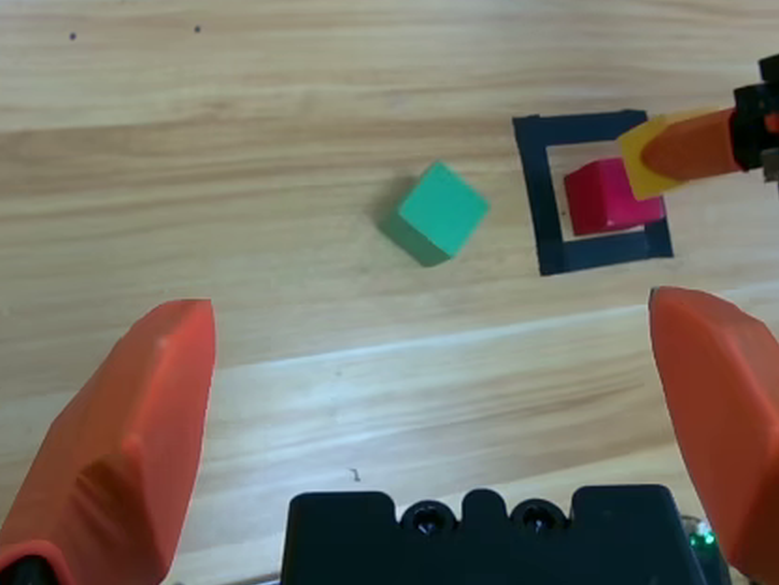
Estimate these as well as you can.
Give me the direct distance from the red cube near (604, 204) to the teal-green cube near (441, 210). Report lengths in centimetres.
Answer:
10.5 centimetres.
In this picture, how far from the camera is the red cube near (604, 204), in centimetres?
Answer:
43.6 centimetres.
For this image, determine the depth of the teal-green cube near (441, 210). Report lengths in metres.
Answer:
0.402 metres.
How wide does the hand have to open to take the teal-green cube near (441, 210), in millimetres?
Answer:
51 millimetres.
